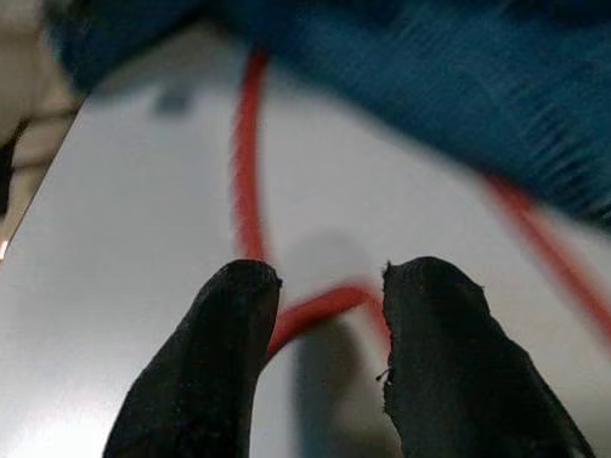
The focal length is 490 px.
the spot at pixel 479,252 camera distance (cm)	13.1
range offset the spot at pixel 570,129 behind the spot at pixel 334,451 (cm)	2.0
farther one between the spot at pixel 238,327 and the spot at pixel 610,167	spot at pixel 610,167
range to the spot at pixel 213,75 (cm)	16.7
